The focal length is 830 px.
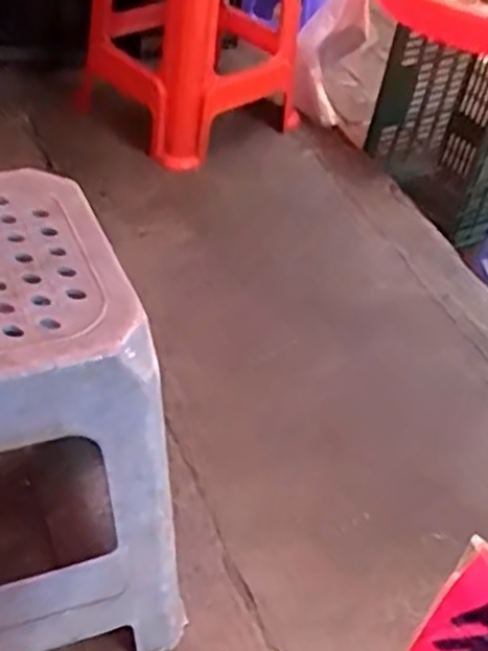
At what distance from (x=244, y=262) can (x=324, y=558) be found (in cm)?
57.9

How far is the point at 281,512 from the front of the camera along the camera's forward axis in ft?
3.52

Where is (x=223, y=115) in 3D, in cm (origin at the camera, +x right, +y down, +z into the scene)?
(-4.3, -38.1, 159.8)

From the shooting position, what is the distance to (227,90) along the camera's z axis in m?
1.60

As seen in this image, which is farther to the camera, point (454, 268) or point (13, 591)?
point (454, 268)

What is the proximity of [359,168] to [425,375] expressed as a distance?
545 mm

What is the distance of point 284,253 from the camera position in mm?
1458

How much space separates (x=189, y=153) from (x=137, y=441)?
963mm

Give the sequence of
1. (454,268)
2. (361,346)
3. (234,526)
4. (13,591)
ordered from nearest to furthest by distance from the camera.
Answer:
(13,591), (234,526), (361,346), (454,268)

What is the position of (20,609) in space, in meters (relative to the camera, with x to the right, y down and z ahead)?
(-0.212, 0.269, 0.742)

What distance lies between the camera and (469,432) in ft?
4.00

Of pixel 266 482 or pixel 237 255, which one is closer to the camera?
pixel 266 482

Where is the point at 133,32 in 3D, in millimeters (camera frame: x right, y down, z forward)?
(-223, -568, 1707)

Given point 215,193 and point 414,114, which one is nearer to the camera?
point 215,193

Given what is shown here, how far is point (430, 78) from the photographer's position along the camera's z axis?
1868mm

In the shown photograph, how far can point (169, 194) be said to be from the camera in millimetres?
1513

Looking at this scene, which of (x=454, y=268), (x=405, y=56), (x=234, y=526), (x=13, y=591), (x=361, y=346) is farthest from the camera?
(x=405, y=56)

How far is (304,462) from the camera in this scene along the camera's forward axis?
3.787ft

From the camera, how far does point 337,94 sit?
214.1 cm

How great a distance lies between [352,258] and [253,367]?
0.995 ft

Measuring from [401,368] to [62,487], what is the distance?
0.56 m

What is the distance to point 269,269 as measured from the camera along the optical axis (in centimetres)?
143.3

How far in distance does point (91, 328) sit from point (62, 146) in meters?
0.93
